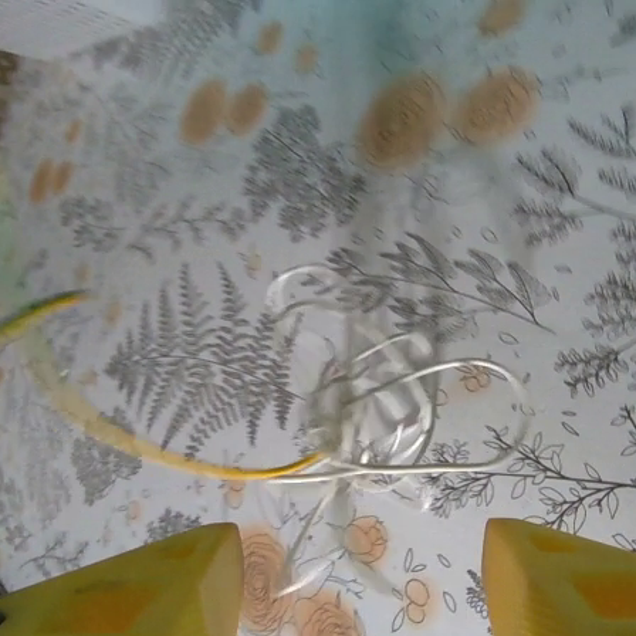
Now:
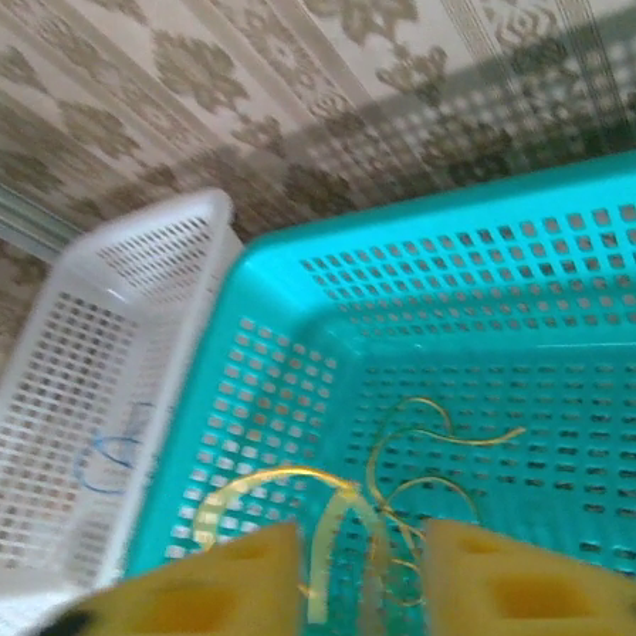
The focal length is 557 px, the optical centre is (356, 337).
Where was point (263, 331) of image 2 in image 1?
out of view
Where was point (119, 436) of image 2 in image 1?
out of view
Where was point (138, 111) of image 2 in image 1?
out of view
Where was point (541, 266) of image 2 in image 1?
out of view
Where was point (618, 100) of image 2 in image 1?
out of view
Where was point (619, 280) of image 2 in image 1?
out of view
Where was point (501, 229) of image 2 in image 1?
out of view
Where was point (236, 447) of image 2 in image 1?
out of view
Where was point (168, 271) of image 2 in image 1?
out of view
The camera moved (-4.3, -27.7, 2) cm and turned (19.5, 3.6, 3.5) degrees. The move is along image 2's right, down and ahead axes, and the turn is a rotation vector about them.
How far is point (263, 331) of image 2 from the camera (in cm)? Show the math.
Match in image 1: out of view, so can't triangulate
Estimated depth ~ 35.4 cm
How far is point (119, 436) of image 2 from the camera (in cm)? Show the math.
Match in image 1: out of view, so can't triangulate
Estimated depth ~ 52.5 cm
